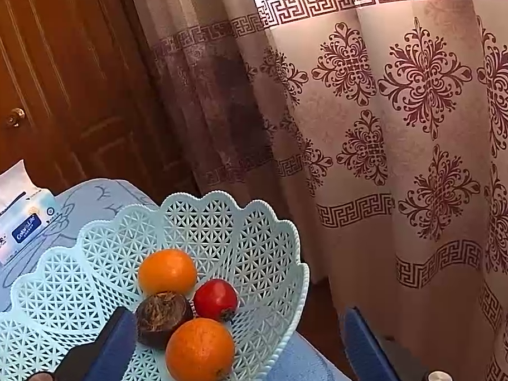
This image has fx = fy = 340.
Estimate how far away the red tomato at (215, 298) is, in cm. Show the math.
Physical span ≈ 2.9 cm
Endpoints: (194, 294), (237, 303)
Span in pixels = sqrt((237 - 194)^2 + (303 - 294)^2) = 44 px
Distance = focal length * physical span / span in pixels = 340 * 2.9 / 44 = 22.4 cm
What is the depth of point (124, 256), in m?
0.279
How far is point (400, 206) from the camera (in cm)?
41.7
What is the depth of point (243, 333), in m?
0.203
